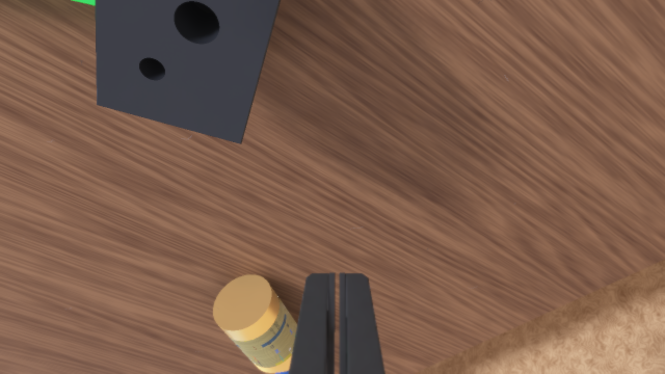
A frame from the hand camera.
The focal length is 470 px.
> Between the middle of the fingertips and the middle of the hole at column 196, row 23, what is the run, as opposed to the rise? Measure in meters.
0.06
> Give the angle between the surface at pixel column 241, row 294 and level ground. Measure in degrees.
90
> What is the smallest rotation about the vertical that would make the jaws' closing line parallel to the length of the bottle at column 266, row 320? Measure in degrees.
74
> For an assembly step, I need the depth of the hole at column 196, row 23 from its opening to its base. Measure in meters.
0.02
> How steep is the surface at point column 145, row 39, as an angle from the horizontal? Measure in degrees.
0
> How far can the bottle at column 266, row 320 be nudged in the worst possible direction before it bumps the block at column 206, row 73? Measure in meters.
0.17
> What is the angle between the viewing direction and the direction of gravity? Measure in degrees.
45
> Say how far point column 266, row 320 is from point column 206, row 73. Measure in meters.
0.21
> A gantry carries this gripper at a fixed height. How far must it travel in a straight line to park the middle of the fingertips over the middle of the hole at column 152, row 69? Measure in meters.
0.07
